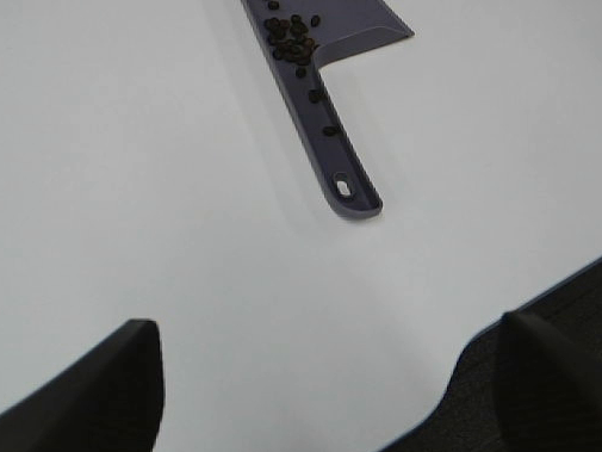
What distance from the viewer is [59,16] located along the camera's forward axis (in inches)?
18.04

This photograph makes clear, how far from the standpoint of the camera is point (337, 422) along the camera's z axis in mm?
324

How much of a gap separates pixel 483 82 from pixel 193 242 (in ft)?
0.76

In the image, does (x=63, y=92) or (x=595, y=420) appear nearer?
(x=595, y=420)

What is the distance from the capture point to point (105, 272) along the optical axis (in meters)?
0.37

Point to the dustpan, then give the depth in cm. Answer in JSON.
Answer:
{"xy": [340, 8], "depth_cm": 44.5}

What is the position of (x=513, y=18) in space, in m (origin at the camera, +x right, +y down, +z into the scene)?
(0.161, -0.158, 0.438)

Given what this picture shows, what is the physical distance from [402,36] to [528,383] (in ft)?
1.22

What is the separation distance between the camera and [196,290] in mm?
361

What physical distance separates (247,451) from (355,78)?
257 mm

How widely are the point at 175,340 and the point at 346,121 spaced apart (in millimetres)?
183

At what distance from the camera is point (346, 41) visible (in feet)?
1.42

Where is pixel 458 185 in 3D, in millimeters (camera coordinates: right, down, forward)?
(103, -27, 381)

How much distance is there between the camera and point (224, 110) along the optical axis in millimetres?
415

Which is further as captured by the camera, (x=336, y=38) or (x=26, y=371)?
(x=336, y=38)

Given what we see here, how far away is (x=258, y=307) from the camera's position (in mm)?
355

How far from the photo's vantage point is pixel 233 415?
330mm
